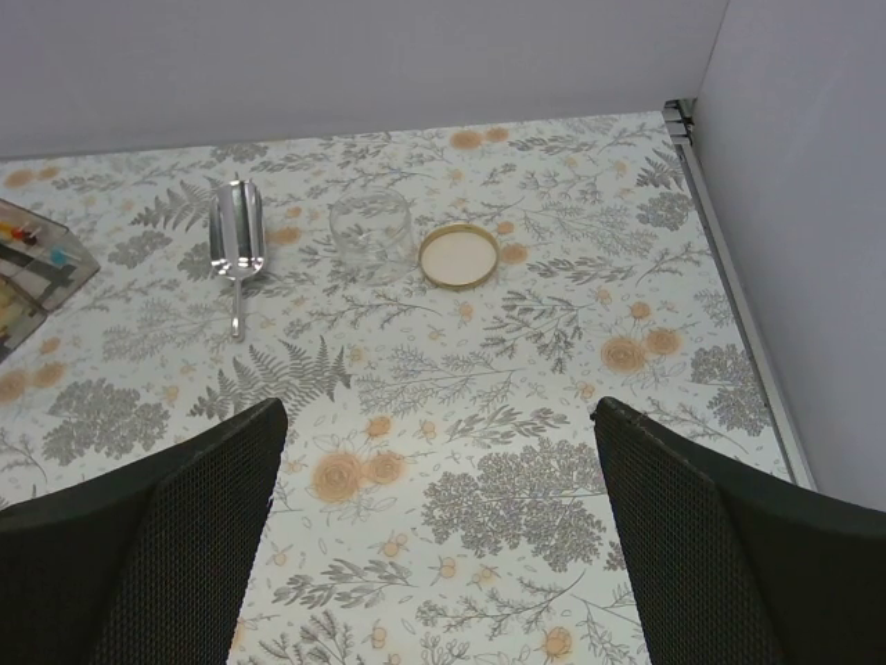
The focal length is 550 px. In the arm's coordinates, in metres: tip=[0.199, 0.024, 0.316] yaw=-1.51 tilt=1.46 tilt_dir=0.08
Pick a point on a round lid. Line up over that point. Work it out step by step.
Round lid: at (458, 255)
Going straight down, the gripper lands at: (481, 591)
Offset right in the picture ≈ -0.015 m
Offset up in the picture ≈ 0.330 m
Picture right, in the arm's axes = (cos(yaw), sin(yaw)) = (cos(-1.51), sin(-1.51)) = (0.061, -0.998)
Picture up, in the arm's axes = (-sin(yaw), cos(yaw)) = (0.998, 0.061)
Move = offset right × picture right + offset up × picture up = -0.015 × (0.061, -0.998) + 0.330 × (0.998, 0.061) = (0.328, 0.035) m
Target = tip + move = (0.199, 0.024) + (0.328, 0.035) = (0.527, 0.059) m
Distance to move = √(0.328² + 0.035²) = 0.330 m
Lined up before moving (within 0.02 m)? 0.330 ≥ 0.02, so no
